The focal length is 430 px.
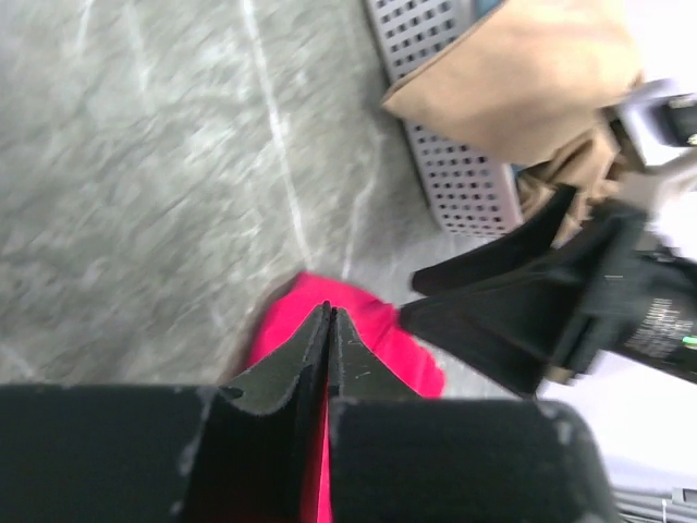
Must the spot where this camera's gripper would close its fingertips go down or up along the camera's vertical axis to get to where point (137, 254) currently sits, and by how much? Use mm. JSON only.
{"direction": "up", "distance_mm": 22}

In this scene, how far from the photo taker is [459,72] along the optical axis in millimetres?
279

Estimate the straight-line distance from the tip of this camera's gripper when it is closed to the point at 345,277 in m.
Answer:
0.142

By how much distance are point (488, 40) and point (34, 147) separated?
0.253 meters

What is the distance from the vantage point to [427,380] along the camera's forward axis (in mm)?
346

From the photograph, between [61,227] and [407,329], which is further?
[407,329]

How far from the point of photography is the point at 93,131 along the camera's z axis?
0.157 m

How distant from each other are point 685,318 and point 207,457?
24.2cm

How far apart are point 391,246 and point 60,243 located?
9.66 inches

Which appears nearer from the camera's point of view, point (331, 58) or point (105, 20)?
point (105, 20)

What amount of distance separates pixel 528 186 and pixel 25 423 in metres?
0.389

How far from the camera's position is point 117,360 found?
6.24 inches

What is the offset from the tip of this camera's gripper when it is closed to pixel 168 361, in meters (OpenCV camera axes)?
(-0.068, 0.022, 0.026)

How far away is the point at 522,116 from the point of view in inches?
11.43

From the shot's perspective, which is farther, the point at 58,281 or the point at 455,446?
the point at 58,281

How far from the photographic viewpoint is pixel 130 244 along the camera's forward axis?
166 millimetres

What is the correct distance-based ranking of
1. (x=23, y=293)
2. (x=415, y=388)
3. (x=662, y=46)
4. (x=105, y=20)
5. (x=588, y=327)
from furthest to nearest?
(x=662, y=46)
(x=415, y=388)
(x=588, y=327)
(x=105, y=20)
(x=23, y=293)

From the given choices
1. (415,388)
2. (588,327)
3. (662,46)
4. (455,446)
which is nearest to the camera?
(455,446)

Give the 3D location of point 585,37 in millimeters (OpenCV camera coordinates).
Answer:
(156, -148, 275)

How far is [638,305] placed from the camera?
0.676 ft

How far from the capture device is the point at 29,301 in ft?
0.448

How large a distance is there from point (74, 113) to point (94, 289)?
0.209 feet

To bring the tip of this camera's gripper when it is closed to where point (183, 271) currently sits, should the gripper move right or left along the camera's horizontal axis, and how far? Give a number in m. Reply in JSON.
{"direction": "left", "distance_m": 0.065}

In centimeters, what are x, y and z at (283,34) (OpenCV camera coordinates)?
(-3.8, -13.8, 25.4)

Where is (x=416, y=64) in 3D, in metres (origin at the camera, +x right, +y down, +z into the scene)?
(0.055, -0.158, 0.337)

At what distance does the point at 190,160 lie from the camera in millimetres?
192

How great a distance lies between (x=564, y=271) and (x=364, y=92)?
0.212 metres
